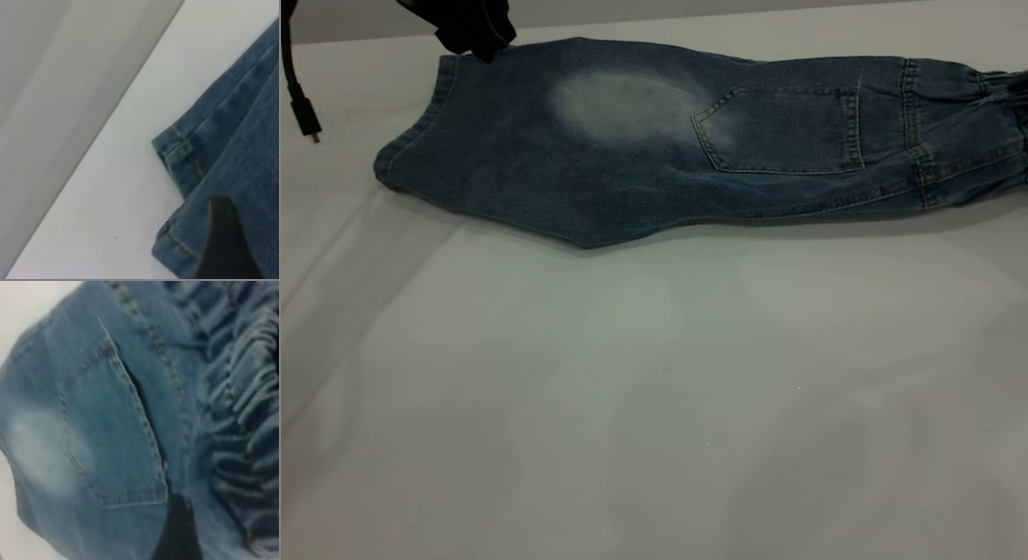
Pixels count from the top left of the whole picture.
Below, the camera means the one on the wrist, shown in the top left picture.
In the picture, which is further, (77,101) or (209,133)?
(77,101)

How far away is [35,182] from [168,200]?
0.124m

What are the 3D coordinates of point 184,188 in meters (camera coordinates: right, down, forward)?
(0.028, 0.030, 0.219)

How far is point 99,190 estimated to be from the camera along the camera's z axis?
0.916ft

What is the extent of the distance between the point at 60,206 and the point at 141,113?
0.103 metres

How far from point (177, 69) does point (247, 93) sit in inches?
2.47

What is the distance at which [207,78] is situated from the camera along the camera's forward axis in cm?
24.9

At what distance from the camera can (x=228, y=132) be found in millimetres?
217

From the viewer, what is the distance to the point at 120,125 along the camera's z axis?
0.912 ft

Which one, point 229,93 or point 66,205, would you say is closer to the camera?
point 229,93

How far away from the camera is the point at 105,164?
0.280 meters

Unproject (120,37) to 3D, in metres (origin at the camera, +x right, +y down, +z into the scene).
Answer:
(-0.015, -0.082, 0.289)

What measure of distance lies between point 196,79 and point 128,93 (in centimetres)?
5.6

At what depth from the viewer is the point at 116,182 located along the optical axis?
0.273 meters

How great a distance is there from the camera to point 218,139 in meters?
0.218

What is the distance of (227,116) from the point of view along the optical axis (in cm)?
21.8
